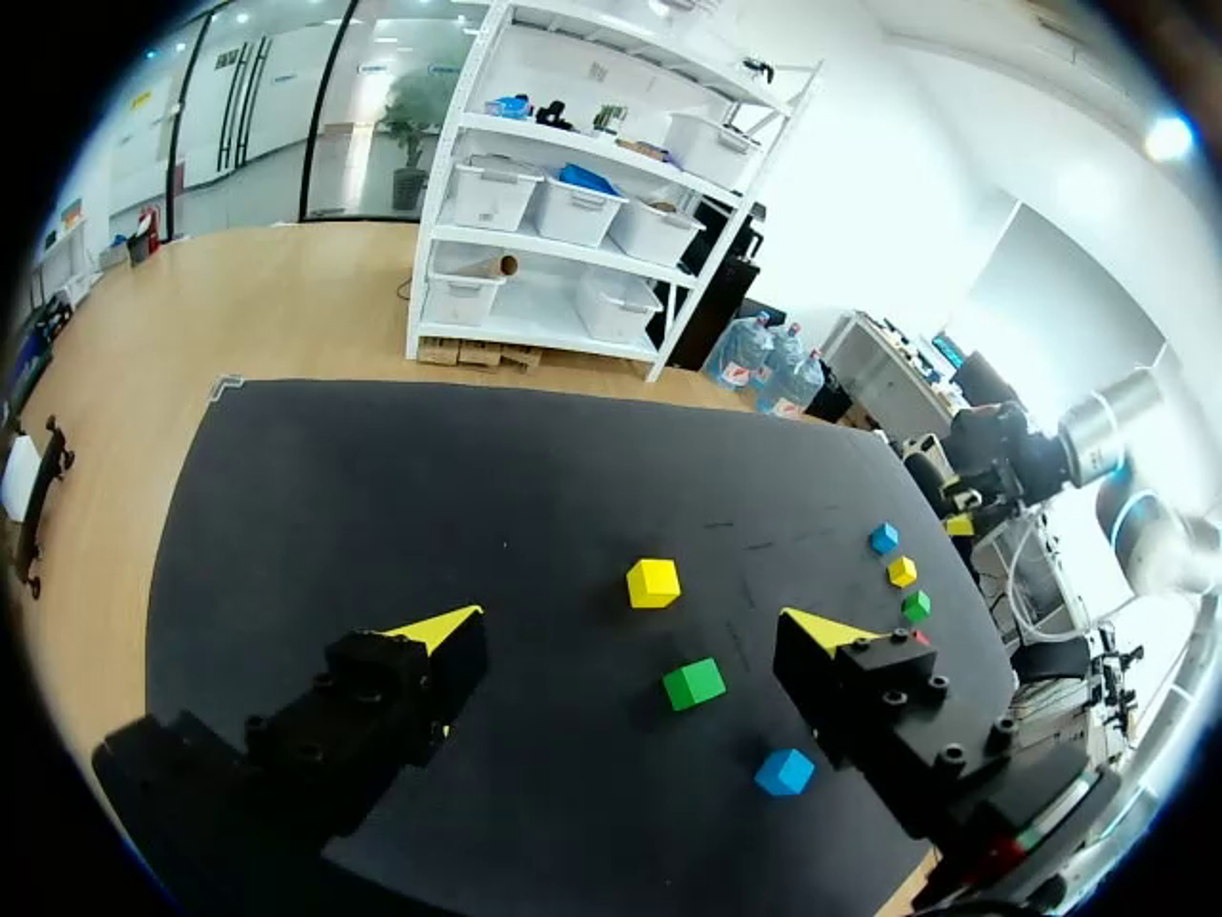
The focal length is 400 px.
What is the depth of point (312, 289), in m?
1.434
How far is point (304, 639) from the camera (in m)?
0.183
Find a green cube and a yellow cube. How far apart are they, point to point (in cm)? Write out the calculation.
Green cube: at (697, 682), depth ≈ 25.4 cm
Yellow cube: at (652, 577), depth ≈ 30.0 cm
Difference in the image plane ≈ 7.5 cm
Depth difference = 30.0 − 25.4 = 4.6 cm
Straight-line distance = √(difference in the image plane² + depth difference²) = √(7.5² + 4.6²) = 8.8 cm
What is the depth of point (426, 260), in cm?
114.2
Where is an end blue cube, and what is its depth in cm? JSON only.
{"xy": [787, 772], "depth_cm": 22.3}
